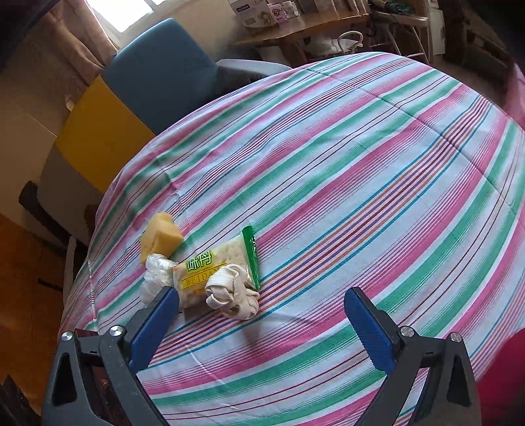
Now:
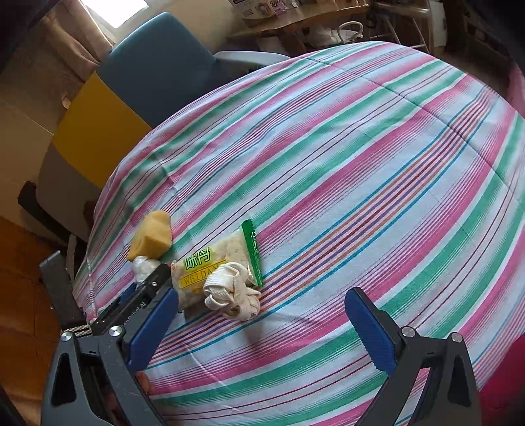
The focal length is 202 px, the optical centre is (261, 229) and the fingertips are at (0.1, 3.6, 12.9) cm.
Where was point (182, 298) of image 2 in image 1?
[183, 298]
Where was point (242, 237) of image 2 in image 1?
[242, 242]
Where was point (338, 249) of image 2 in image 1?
[332, 253]
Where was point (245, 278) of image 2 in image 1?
[244, 280]
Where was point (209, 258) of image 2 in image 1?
[210, 261]
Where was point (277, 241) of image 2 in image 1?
[275, 246]
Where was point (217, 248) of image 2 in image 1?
[219, 252]
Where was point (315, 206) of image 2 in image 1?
[312, 213]
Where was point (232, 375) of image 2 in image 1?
[230, 374]
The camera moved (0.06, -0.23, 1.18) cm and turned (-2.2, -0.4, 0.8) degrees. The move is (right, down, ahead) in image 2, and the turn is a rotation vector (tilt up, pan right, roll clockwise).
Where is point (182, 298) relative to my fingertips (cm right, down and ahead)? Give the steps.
Same point in image 1: (183, 298)
Lens distortion: too large to triangulate
Depth ≈ 18.9 cm
Right of the camera ≈ -8.1 cm
Down from the camera ≈ 7.1 cm
Offset = (right, down, depth) - fingertips = (-8.1, 7.1, 18.9) - (0.1, 3.6, 12.9) = (-8.2, 3.5, 6.0) cm
Between the fingers? no
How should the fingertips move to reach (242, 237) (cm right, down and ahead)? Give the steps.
Same point in image 1: (242, 242)
Lens distortion: small
Without the rotation = (242, 242) rotated by (2.2, 0.4, -0.8) degrees = (244, 234)
Shift in y = 234 - 237 = -3 px, too small to triangulate
Depth ≈ 18.4 cm
Right of the camera = (x - centre x) · depth / focal length = (242 - 261) · 18.4 / 202 = -1.7 cm
Down from the camera = (y - centre y) · depth / focal length = (237 - 229) · 18.4 / 202 = 0.7 cm
Offset = (right, down, depth) - fingertips = (-1.7, 0.7, 18.4) - (0.1, 3.6, 12.9) = (-1.8, -2.9, 5.5) cm
Between the fingers? no
